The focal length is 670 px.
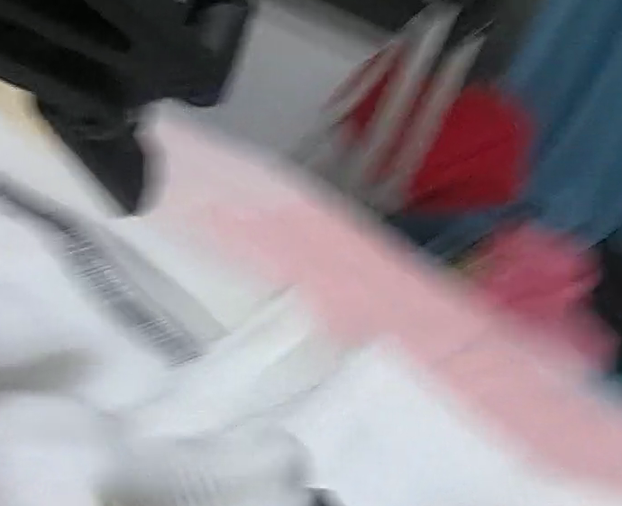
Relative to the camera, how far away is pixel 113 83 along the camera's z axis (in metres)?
0.12

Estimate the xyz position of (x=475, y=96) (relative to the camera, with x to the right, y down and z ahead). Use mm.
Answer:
(341, -326, 1330)

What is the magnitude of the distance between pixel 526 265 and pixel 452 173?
0.862 ft

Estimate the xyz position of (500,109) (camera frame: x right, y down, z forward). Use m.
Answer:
(0.391, -0.299, 1.322)

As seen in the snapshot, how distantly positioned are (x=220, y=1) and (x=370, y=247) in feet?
1.41

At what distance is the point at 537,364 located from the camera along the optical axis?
50.5 cm

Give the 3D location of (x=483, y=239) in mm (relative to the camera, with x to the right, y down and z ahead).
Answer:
(392, -38, 1494)

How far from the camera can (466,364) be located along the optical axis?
0.41m

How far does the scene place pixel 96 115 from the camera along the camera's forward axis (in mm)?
126

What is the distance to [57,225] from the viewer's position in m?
0.29

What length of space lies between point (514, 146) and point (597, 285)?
39.6 cm

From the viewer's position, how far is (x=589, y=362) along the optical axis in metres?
1.25

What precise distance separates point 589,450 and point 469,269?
1.05 metres

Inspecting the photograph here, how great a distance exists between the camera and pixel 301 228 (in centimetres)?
48.8

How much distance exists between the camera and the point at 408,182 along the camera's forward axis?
4.509 feet

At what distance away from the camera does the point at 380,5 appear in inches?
70.51
